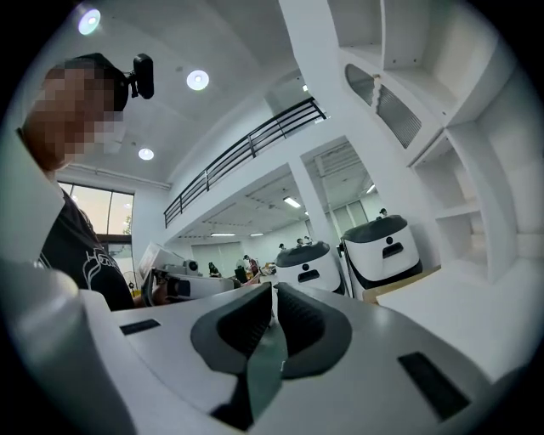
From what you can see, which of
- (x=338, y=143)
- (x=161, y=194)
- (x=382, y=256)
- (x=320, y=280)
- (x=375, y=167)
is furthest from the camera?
(x=161, y=194)

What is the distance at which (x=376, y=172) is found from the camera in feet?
3.957

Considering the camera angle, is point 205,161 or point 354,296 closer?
point 354,296

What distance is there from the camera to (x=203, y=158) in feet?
11.255

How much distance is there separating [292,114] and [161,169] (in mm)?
4749

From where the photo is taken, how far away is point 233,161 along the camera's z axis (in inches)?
110.19

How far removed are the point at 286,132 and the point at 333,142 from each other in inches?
40.04

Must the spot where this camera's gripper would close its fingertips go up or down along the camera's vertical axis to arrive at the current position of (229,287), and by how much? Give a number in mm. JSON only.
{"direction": "down", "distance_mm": 30}

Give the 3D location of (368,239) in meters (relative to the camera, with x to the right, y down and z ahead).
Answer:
(0.688, 0.132, 0.796)

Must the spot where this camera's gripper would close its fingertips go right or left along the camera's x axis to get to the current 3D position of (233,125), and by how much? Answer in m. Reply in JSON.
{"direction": "left", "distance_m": 1.120}

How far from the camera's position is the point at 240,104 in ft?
8.874

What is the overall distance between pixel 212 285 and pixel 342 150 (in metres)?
3.030

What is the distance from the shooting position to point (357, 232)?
908 mm

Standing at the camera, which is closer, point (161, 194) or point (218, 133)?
point (218, 133)

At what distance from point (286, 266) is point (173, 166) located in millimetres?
5206

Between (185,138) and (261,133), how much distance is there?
2.517 meters

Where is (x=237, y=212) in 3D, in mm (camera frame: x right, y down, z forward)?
(-1135, -256, 3989)

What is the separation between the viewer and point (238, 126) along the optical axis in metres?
2.965

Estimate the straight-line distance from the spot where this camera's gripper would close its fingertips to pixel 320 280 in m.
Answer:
0.992

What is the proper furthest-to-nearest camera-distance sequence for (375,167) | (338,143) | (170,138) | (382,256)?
(170,138) > (338,143) > (375,167) > (382,256)

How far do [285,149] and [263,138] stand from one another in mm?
787

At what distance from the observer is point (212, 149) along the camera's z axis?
327.8 cm

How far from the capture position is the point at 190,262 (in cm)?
19.6

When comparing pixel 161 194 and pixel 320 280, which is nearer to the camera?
pixel 320 280

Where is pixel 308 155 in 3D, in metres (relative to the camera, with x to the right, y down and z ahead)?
(0.579, -1.091, 1.943)

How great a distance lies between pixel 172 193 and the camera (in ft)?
13.715

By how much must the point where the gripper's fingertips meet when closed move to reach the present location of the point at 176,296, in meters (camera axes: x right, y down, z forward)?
(-0.116, 0.043, 0.018)
